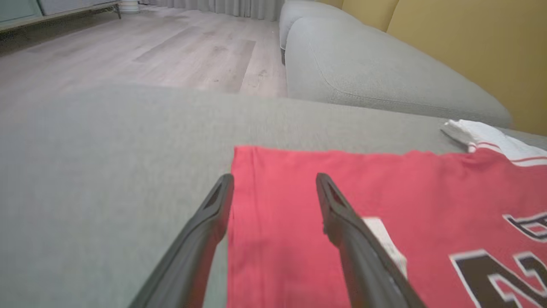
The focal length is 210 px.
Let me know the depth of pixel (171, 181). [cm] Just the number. 17
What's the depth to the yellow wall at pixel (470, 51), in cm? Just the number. 72
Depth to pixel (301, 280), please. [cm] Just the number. 12
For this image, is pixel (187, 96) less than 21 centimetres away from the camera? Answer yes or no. no
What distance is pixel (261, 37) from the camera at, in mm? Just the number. 2128
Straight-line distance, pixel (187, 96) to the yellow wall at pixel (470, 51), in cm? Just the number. 99
